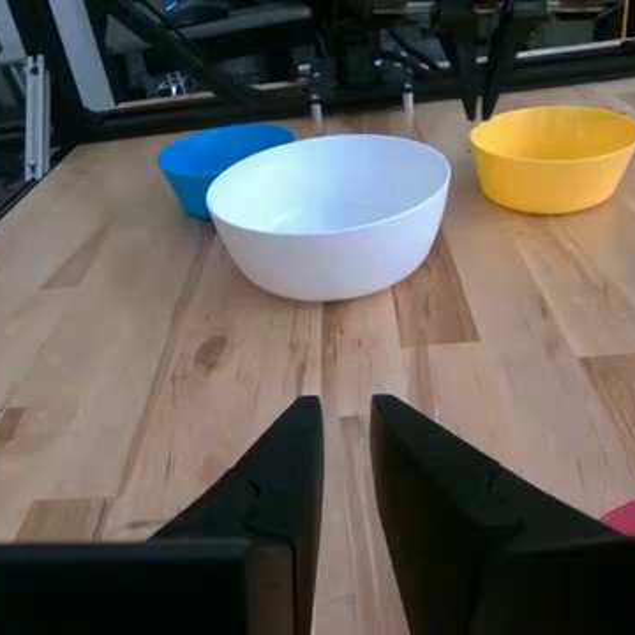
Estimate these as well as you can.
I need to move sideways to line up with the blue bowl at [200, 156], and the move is 9.3 centimeters to the left.
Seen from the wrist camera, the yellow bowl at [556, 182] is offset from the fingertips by 16.7 centimeters to the right.
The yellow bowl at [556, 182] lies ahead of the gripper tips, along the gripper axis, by 29.8 centimeters.
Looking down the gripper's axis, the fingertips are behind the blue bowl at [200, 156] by 42.4 centimeters.
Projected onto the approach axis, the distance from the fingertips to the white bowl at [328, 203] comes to 34.4 centimeters.
